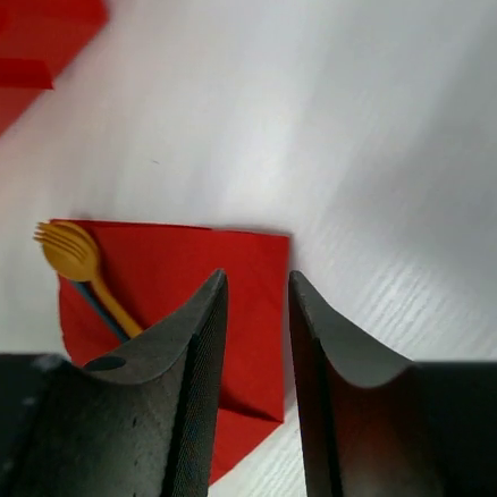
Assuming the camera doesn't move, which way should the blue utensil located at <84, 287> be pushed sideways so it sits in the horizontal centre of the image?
Right

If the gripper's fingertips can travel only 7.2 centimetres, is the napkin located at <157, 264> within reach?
Nope

